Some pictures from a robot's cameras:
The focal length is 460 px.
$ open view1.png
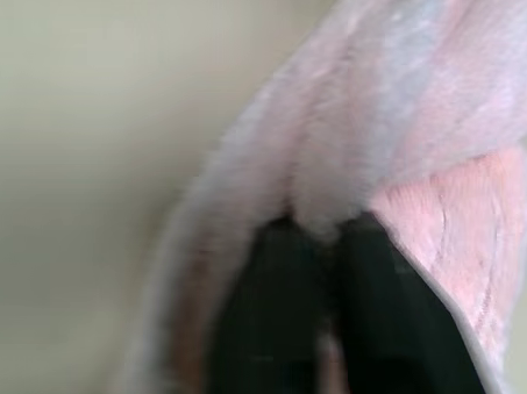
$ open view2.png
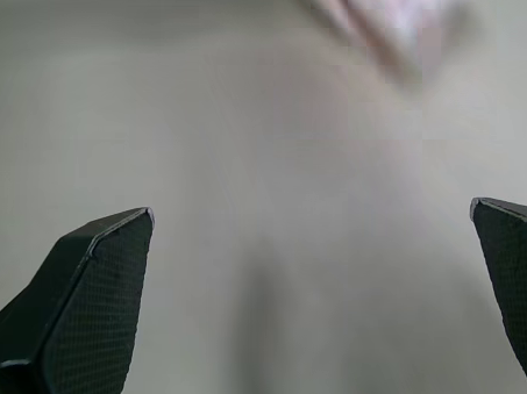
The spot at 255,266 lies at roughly 17cm from the camera.
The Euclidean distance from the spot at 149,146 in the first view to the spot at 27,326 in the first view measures 4cm.
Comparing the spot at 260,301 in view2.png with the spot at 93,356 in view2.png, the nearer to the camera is the spot at 93,356 in view2.png.
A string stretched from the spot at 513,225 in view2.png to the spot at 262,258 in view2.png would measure 10cm.
